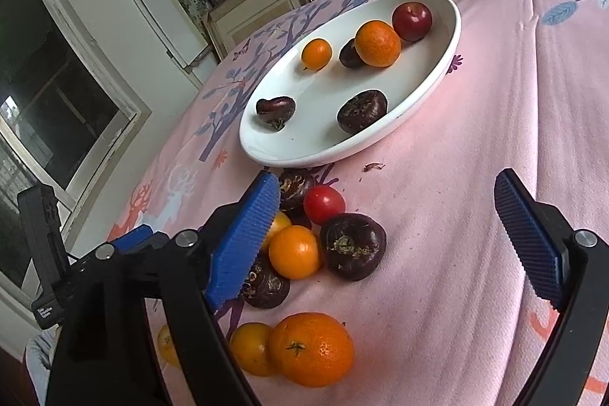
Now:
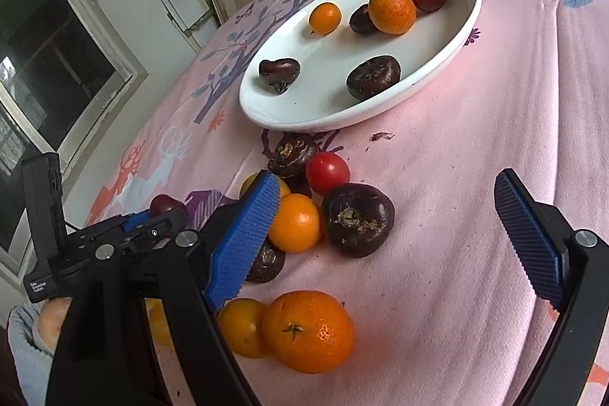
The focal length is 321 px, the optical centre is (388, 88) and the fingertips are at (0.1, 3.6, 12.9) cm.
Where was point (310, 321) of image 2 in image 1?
[311, 338]
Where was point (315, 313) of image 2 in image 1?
[316, 331]
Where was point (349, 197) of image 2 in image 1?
[343, 226]
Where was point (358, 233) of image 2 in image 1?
[353, 259]
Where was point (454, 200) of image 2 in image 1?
[440, 223]
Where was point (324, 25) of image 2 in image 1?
[316, 61]
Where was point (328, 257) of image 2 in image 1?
[328, 282]
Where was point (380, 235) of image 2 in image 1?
[373, 259]
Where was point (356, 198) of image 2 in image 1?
[350, 227]
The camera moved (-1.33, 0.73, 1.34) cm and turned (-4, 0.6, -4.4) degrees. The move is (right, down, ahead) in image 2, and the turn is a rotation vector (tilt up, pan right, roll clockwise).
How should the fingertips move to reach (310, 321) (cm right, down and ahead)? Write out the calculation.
Match in image 1: (311, 338)
Lens distortion: too large to triangulate
Depth ≈ 10.9 cm
Right of the camera ≈ -3.4 cm
Down from the camera ≈ 10.1 cm
From the fingertips = (right, down, depth) - fingertips = (-3.4, 10.1, 10.9) - (0.1, 3.6, 12.9) = (-3.5, 6.5, -2.0) cm
Would closing now pinch that exact spot? no
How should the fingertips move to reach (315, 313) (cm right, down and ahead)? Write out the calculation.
Match in image 1: (316, 331)
Lens distortion: too large to triangulate
Depth ≈ 11.4 cm
Right of the camera ≈ -3.2 cm
Down from the camera ≈ 10.0 cm
From the fingertips = (right, down, depth) - fingertips = (-3.2, 10.0, 11.4) - (0.1, 3.6, 12.9) = (-3.3, 6.4, -1.5) cm
Would closing now pinch that exact spot? no
